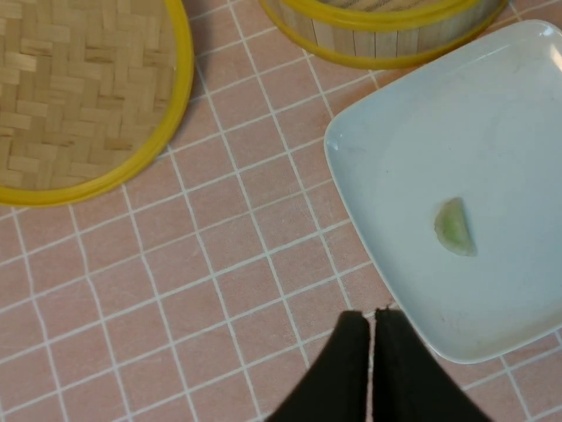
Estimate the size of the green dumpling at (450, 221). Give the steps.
Physical size ~ 4.4 cm
Edge pixels: (445, 203), (459, 255)
Apparent size = sqrt((459 - 445)**2 + (255 - 203)**2) = 54 px
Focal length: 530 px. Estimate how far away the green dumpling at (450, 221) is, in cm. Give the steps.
Distance from the camera = focal length * physical size / apparent size = 530 * 4.4 / 54 = 43.2 cm
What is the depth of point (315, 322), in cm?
42.4
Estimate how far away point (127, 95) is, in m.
0.463
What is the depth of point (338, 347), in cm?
9.6
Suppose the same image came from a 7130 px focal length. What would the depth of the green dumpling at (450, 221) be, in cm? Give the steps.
Distance from the camera = focal length * physical size / apparent size = 7130 * 4.4 / 54 = 581.0 cm
